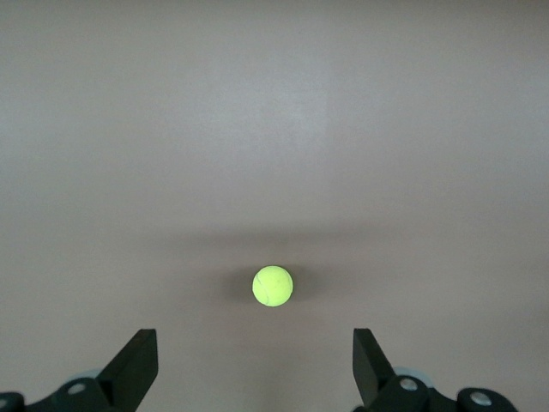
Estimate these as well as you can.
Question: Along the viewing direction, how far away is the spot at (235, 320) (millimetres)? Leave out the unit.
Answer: 569

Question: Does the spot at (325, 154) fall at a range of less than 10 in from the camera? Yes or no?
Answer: no

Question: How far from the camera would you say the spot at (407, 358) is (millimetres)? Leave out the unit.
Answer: 579

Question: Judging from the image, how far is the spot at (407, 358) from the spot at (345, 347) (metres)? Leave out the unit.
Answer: 0.113

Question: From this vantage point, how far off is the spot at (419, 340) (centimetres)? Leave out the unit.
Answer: 57.4

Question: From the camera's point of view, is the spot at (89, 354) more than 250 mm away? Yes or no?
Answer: yes

